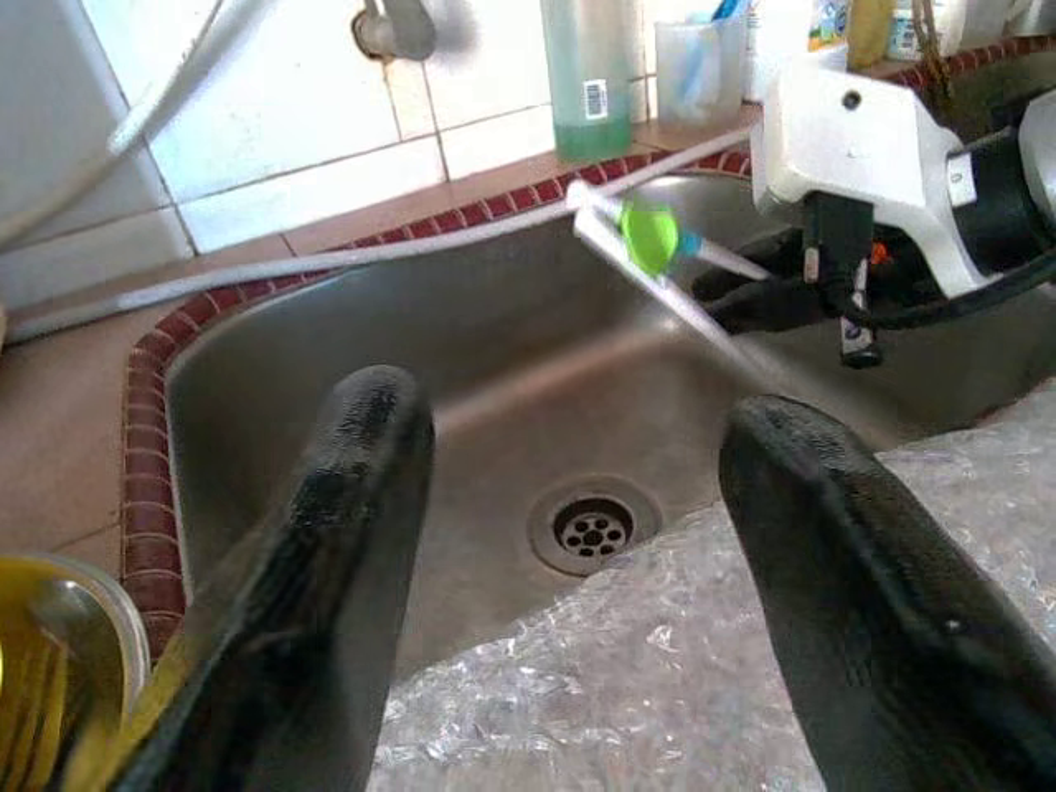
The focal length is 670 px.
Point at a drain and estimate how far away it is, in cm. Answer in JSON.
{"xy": [591, 518], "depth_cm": 44.5}
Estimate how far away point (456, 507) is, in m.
0.46
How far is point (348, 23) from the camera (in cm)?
44.3
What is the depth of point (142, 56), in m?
0.40
